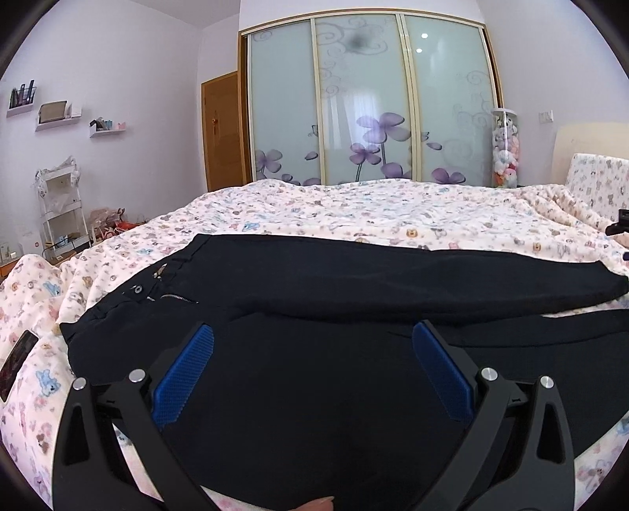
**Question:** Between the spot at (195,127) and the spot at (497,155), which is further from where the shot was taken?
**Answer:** the spot at (195,127)

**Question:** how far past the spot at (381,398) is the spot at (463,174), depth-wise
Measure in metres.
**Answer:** roughly 1.63 m

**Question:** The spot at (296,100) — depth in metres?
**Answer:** roughly 1.93 m

